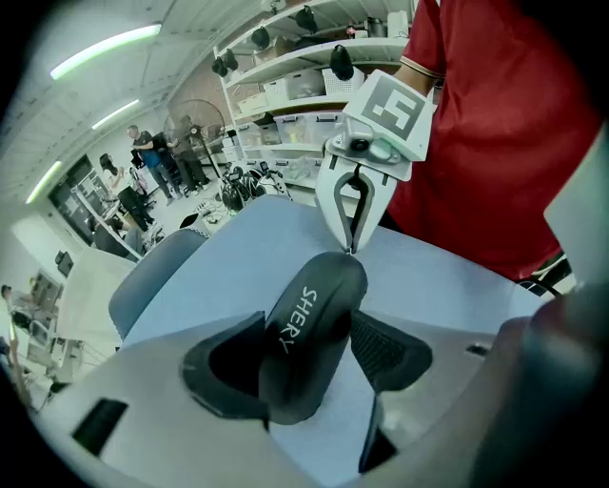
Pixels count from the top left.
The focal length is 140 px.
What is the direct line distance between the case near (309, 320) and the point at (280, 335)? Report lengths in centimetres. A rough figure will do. 2 cm
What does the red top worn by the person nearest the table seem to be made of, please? It seems to be made of fabric.
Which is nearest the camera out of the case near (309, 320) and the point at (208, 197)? The case near (309, 320)
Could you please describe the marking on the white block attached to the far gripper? It has a dark square marker with a blocky light pattern inside it.
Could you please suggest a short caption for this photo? Grippers at work in a busy workshop
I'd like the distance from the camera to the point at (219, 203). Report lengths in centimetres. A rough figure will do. 198 cm
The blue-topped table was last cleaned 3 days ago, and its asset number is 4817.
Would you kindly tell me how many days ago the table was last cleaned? The table was last cleaned 3 days ago.
